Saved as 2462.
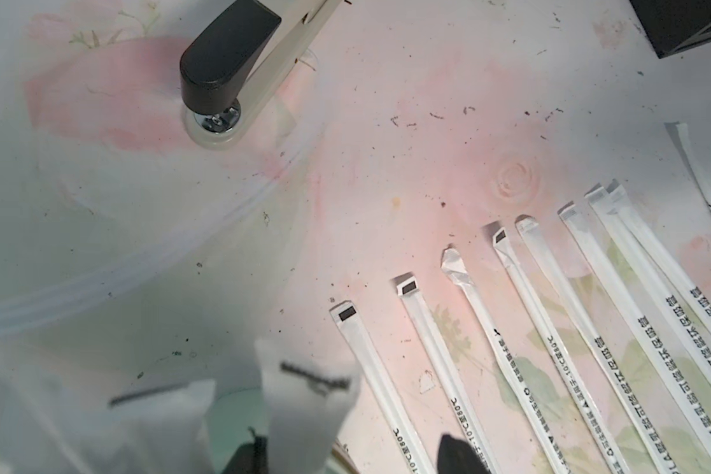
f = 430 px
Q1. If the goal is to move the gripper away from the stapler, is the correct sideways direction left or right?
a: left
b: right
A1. b

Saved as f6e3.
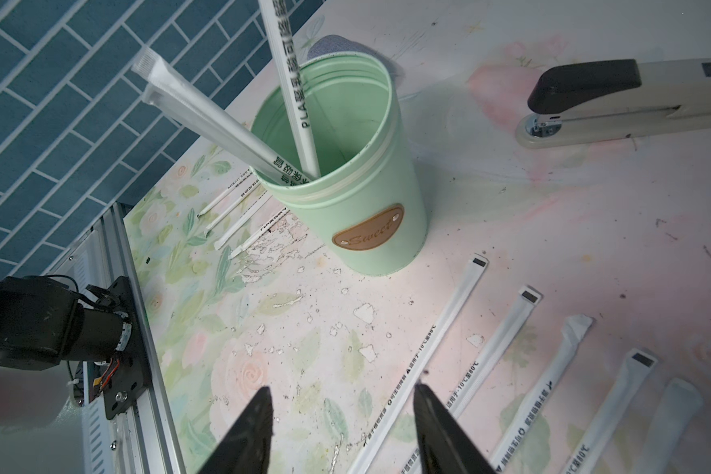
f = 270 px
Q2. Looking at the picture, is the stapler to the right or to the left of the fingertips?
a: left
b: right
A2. b

